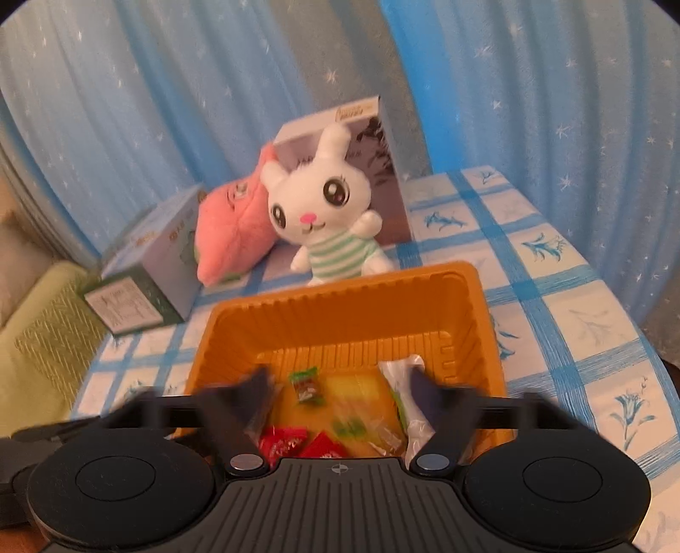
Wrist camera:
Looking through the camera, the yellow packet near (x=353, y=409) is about 27.4 cm away.
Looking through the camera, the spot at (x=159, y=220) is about 48.5 cm away.
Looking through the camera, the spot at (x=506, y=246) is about 35.4 cm away.
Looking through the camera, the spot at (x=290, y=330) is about 32.9 cm away.
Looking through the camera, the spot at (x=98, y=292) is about 41.8 cm away.
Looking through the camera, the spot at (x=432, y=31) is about 37.8 cm away.
